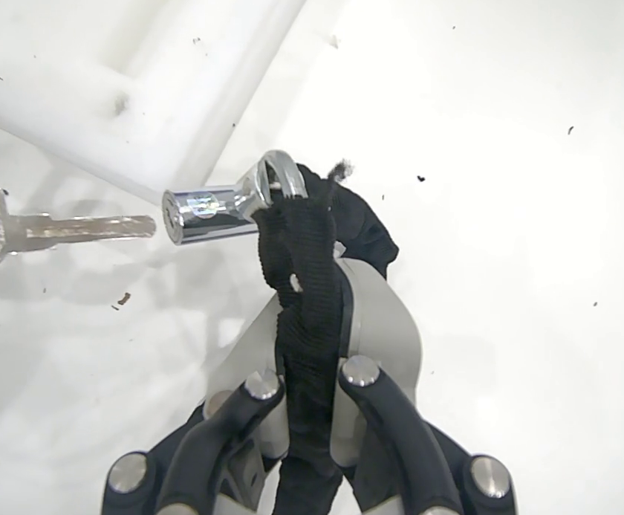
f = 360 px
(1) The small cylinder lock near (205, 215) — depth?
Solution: 11.1 cm.
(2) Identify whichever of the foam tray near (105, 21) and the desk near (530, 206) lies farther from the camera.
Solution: The desk.
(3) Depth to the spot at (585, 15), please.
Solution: 27.3 cm.
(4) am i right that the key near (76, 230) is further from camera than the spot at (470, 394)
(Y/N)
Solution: N.
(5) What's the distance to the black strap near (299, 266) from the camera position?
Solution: 8.7 cm.
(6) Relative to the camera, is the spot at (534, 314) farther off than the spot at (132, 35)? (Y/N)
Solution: Y.
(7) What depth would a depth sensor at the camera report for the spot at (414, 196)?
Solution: 23.5 cm.
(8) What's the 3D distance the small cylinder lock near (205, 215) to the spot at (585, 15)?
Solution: 34.7 cm.
